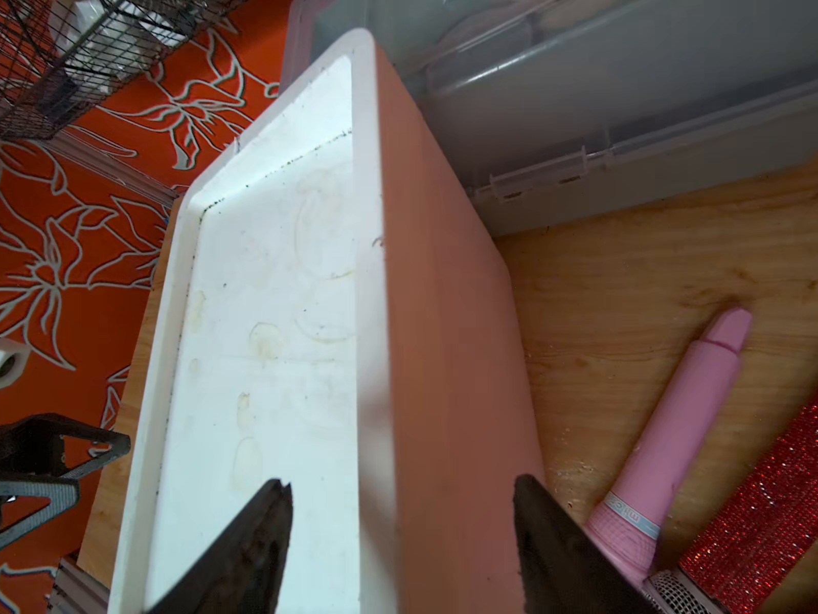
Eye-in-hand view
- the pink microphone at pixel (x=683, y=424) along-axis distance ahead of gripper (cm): 12.9
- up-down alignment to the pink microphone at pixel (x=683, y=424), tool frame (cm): 10.4 down
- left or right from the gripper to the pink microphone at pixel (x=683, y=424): right
